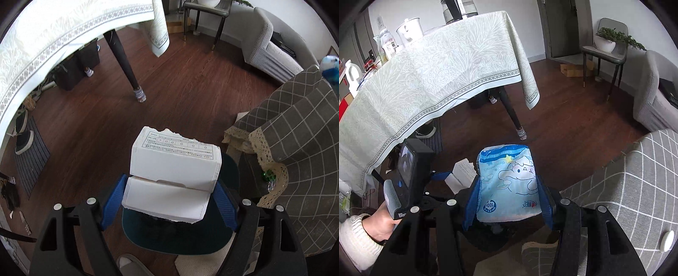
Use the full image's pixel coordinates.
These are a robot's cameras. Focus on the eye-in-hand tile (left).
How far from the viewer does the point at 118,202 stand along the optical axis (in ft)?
0.30

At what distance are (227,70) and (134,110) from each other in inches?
30.33

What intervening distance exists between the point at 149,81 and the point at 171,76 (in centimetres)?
15.2

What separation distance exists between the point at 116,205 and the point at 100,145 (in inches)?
21.58

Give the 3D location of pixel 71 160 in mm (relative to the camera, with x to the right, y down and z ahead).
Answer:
(-485, 96, 516)

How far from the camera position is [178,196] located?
10.3 centimetres

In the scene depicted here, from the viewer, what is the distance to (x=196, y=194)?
103 mm

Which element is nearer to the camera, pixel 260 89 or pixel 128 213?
pixel 128 213

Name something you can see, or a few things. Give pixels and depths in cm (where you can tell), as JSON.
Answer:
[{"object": "grey cloth", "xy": [307, 148]}, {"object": "dark green bin", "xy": [176, 239]}, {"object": "torn box", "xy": [172, 176], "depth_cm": 10.6}]

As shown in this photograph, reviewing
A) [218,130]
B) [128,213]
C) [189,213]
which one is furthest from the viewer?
[218,130]

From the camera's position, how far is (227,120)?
64.3cm

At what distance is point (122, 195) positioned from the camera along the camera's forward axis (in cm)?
10.1

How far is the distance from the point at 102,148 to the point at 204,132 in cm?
48.4

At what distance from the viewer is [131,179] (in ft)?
0.35

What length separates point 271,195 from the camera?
7.18 inches

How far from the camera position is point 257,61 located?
27.55 inches

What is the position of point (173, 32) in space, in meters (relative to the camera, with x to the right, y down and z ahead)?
(0.060, -1.229, 1.101)

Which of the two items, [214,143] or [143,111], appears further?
[143,111]
